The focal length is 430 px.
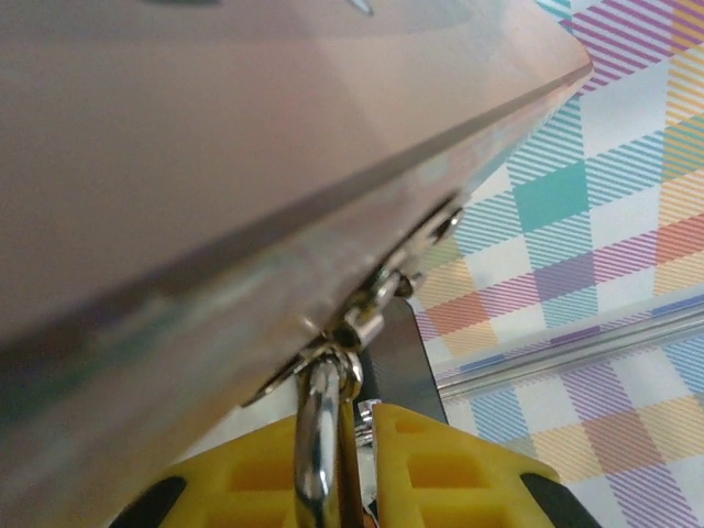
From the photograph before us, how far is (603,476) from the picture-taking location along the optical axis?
687 mm

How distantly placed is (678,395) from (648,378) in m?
0.046

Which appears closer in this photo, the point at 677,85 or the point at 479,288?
the point at 677,85

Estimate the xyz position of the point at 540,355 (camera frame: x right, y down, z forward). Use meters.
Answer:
(0.371, 0.172, 0.817)

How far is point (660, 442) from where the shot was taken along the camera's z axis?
68.1 centimetres

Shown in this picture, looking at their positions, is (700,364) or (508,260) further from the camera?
(700,364)

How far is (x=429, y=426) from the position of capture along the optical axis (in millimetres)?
79

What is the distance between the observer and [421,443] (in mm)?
72

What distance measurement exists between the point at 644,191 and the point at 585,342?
342mm

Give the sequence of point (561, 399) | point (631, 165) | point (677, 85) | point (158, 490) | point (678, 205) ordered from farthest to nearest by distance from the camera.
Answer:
point (561, 399) > point (678, 205) > point (631, 165) > point (677, 85) > point (158, 490)

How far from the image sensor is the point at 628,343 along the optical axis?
2.530ft

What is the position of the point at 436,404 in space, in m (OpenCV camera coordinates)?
(0.118, 0.181, 0.562)

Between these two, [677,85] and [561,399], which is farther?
[561,399]

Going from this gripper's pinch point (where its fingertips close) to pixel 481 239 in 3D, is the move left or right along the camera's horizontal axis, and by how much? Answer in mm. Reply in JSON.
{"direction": "right", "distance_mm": 187}

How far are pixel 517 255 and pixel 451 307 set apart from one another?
136mm

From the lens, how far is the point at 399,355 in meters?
0.468

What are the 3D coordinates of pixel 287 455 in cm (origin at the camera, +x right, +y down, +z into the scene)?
(-0.9, 3.1, 7.0)

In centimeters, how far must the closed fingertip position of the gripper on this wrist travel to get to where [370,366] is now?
27.1

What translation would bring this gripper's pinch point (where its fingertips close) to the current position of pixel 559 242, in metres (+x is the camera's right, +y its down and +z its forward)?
(0.305, -0.068, 0.522)

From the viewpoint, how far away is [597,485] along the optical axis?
2.241 ft

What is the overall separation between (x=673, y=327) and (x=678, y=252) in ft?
0.597

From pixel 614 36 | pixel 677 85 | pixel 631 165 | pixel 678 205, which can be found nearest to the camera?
pixel 614 36

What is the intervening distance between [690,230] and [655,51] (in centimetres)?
30.9

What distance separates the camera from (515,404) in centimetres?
81.2

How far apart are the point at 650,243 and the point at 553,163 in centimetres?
24.5

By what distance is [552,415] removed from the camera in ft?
2.539

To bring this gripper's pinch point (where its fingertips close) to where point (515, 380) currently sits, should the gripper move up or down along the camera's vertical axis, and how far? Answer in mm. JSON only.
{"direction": "down", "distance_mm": 186}
